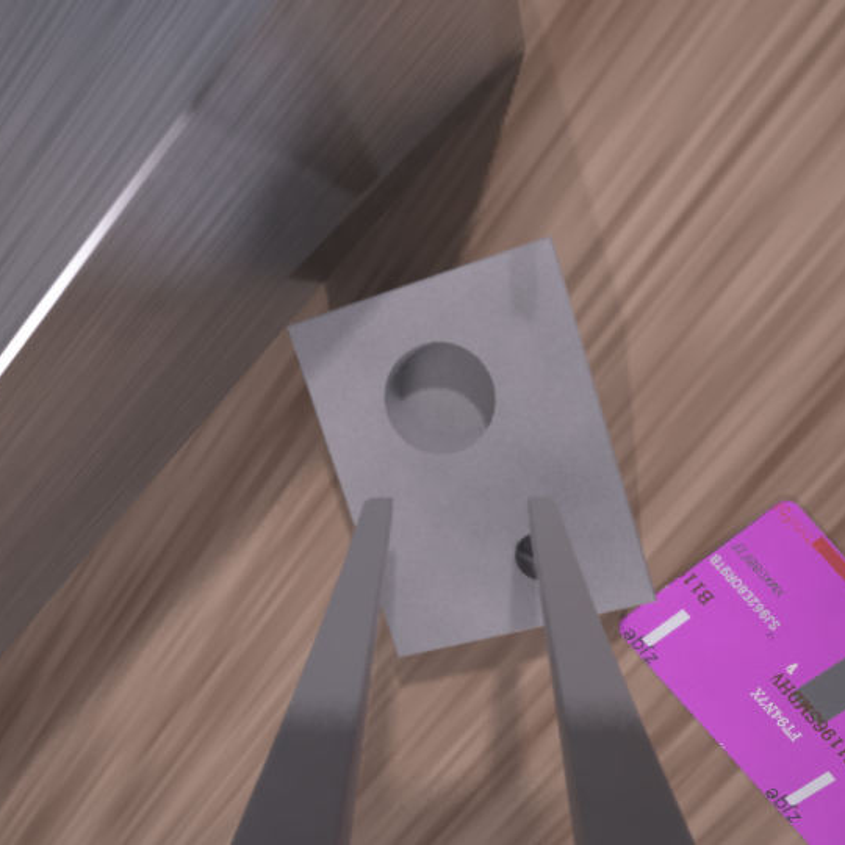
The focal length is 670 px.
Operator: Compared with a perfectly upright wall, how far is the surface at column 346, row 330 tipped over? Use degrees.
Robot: 90
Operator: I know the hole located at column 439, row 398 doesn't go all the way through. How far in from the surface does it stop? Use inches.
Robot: 0.6
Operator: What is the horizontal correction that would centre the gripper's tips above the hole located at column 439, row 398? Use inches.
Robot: 0.7
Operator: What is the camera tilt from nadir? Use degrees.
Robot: 15
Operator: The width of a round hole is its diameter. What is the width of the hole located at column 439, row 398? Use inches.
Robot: 1.0
